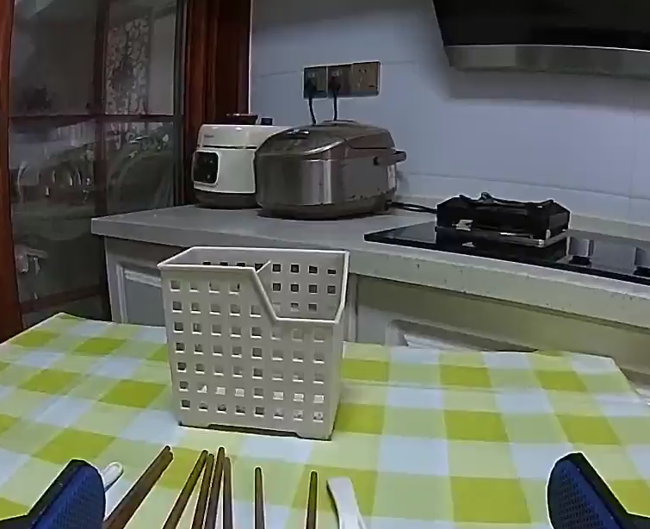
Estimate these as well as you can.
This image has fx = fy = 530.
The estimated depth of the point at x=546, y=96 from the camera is 1137 mm.
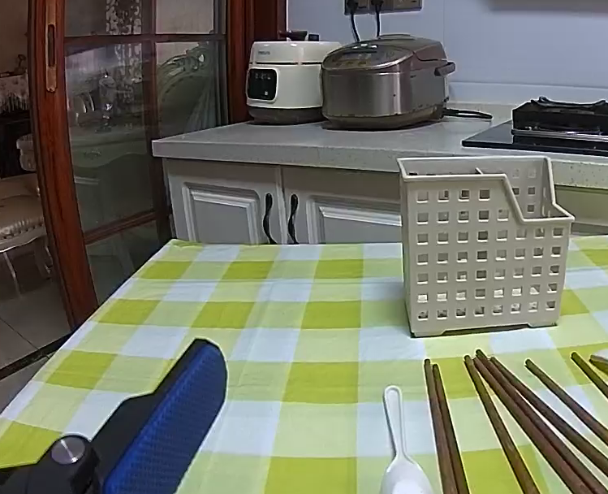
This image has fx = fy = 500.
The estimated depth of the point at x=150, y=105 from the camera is 1383 mm.
